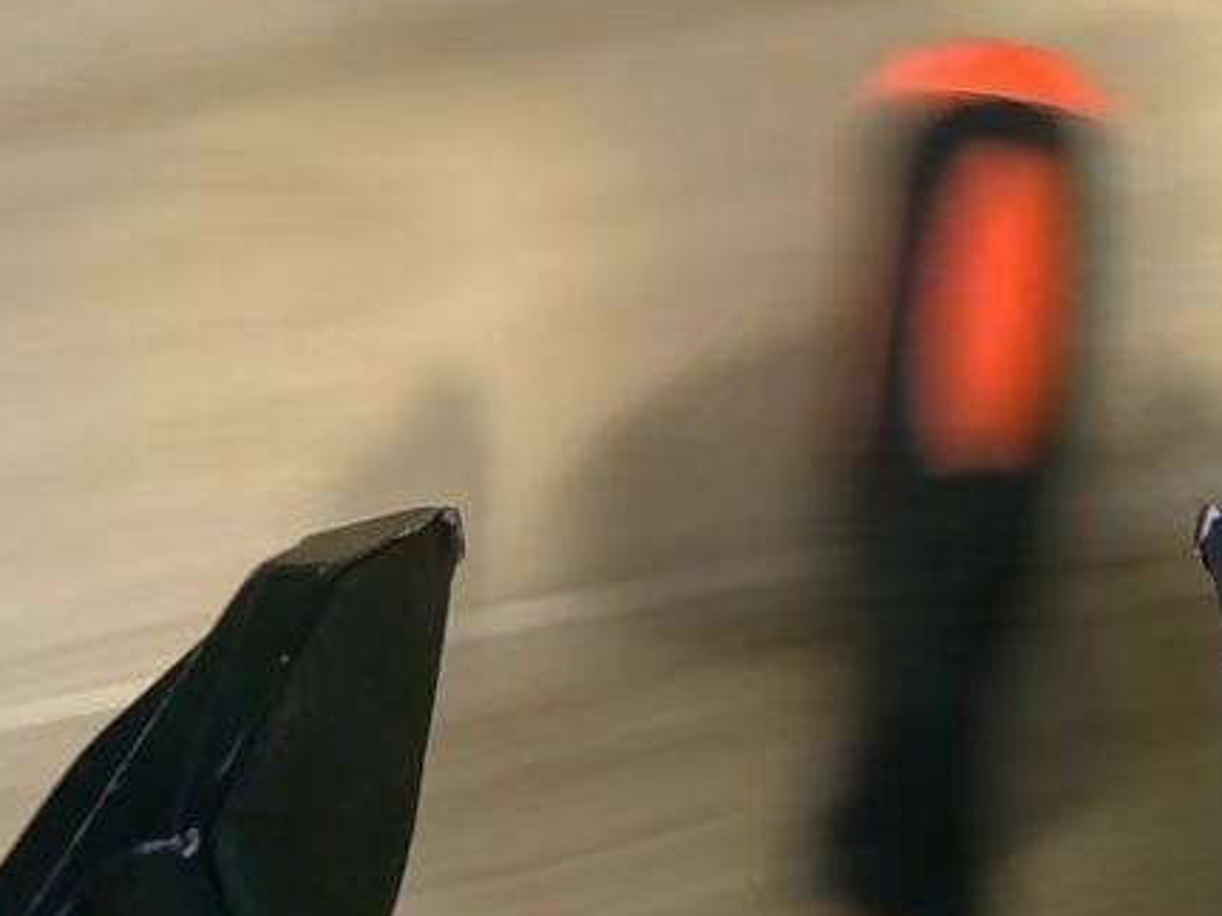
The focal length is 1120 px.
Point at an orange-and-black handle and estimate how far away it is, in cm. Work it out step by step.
Pixel: (979, 282)
Edges: (849, 479), (1042, 492)
Size in pixels = √((1042 − 849)² + (492 − 479)²) = 193 px
True size ≈ 1.9 cm
Distance from the camera = focal length × true size ÷ size in pixels = 1120 × 1.9 ÷ 193 = 11.0 cm
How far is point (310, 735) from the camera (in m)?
0.072
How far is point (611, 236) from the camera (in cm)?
13.4
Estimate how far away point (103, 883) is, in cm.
5.9
